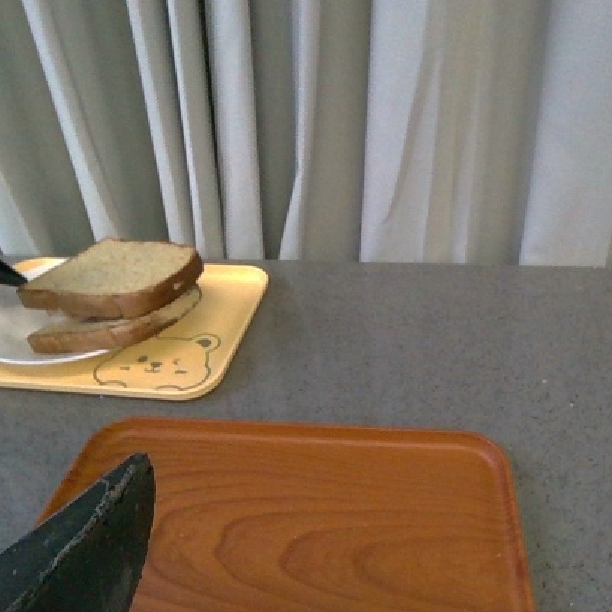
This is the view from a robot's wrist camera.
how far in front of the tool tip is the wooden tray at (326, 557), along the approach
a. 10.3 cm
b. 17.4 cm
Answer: b.
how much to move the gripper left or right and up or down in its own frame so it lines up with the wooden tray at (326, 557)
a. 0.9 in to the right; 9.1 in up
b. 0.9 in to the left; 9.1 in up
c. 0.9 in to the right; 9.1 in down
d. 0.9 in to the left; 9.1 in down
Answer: d.
